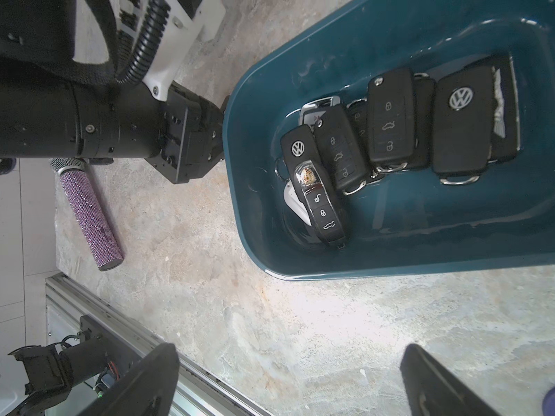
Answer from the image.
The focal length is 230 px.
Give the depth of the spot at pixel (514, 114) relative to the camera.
The camera is 5.7 in from the spot at pixel (514, 114).

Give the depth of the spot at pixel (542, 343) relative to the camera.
The camera is 6.1 in from the spot at pixel (542, 343).

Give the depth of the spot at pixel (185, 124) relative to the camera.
The camera is 8.0 in from the spot at pixel (185, 124).

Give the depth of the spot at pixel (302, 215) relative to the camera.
The camera is 9.3 in from the spot at pixel (302, 215).

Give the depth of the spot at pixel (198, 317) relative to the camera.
The camera is 13.5 in from the spot at pixel (198, 317).

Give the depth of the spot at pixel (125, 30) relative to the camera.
The camera is 5.7 in from the spot at pixel (125, 30).

